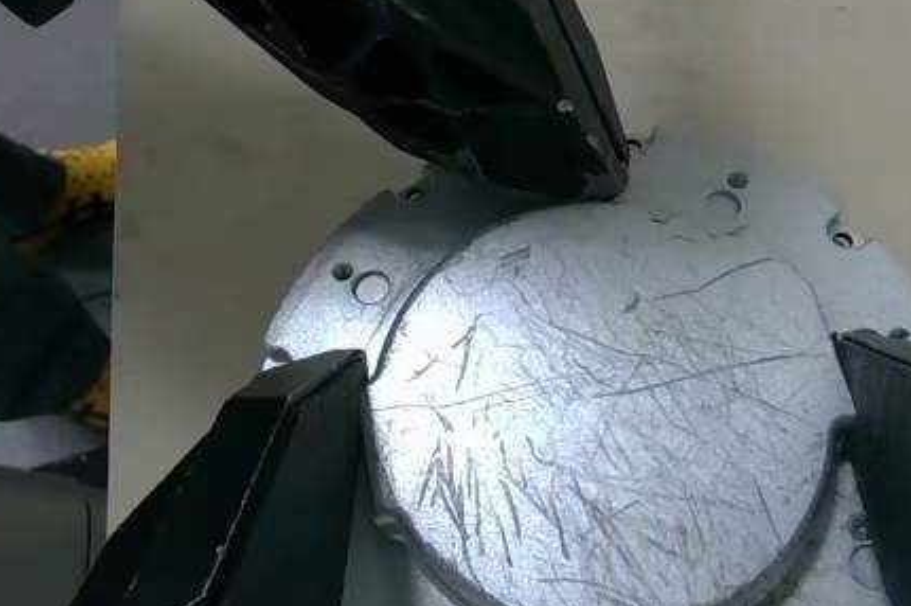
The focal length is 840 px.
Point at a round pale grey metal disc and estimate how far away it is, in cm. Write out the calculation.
Position in the image: (609, 393)
Edges: (371, 397), (826, 459)
Size in the image = √((826 - 371)² + (459 - 397)²) = 459 px
Actual size ≈ 5.2 cm
Distance from the camera = focal length · actual size / size in the image = 840 · 5.2 / 459 = 9.5 cm
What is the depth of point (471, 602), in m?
0.089
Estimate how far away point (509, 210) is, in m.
0.111
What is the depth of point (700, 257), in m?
0.104
